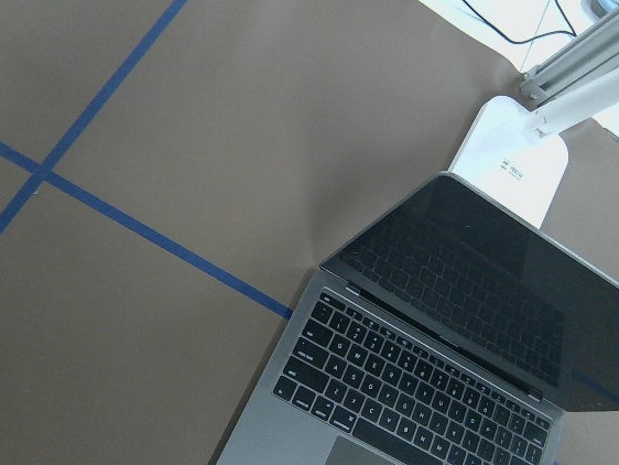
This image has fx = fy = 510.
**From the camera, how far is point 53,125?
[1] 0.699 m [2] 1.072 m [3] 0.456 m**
3

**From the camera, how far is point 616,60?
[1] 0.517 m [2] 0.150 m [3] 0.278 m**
1

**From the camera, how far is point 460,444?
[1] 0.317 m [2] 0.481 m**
2

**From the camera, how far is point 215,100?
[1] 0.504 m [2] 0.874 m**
1

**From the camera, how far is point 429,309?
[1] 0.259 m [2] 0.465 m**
2

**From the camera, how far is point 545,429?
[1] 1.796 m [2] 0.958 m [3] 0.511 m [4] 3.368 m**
3

